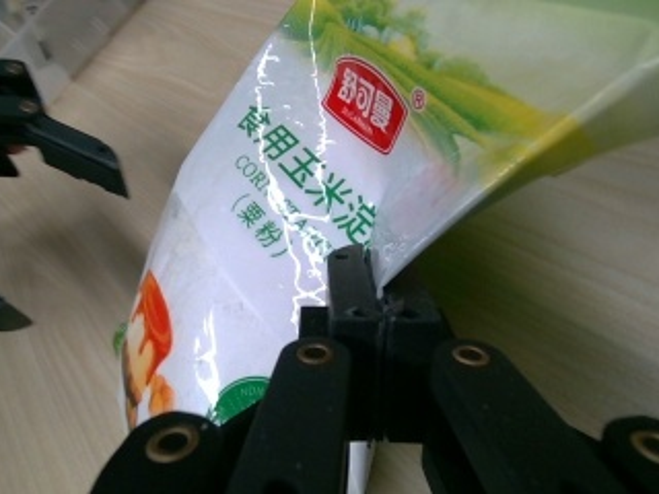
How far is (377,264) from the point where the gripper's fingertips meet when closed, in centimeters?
2.1

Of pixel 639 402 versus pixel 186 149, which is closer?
pixel 639 402

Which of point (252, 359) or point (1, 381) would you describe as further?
point (1, 381)

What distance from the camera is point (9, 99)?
17.8 centimetres

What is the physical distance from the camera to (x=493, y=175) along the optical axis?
0.245 feet

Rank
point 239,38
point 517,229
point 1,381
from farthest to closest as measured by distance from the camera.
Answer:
1. point 239,38
2. point 1,381
3. point 517,229

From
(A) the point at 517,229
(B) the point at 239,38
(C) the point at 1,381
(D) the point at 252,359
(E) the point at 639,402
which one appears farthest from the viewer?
(B) the point at 239,38

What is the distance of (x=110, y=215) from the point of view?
269 millimetres

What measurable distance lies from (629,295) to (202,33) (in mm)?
311

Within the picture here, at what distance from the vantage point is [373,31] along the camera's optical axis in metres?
0.101

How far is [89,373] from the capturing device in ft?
0.711

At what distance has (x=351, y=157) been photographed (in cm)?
10.9

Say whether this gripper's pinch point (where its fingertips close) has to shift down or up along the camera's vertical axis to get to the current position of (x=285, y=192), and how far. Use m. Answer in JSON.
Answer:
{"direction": "up", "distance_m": 0.020}

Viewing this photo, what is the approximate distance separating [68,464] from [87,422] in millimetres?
18

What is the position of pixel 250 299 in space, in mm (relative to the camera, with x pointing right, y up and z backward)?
(-18, -12, -101)

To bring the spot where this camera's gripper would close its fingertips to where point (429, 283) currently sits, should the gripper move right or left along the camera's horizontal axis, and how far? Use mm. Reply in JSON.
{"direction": "right", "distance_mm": 30}

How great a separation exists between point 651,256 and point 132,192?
258 mm

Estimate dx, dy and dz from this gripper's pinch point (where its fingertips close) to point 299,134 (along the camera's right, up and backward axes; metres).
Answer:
(-0.015, 0.037, -0.009)

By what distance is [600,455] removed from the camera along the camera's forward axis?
55mm

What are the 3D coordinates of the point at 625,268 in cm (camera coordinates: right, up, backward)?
(9.3, -0.7, -14.2)

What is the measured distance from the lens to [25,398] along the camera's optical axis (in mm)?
227

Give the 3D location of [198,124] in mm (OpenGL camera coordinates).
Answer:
(-80, 75, -273)

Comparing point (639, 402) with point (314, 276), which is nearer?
point (314, 276)

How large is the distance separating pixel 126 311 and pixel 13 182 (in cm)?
20.2

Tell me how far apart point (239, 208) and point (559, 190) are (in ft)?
0.378

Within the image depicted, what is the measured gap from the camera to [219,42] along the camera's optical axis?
1.010ft

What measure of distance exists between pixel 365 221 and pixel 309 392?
0.049 metres
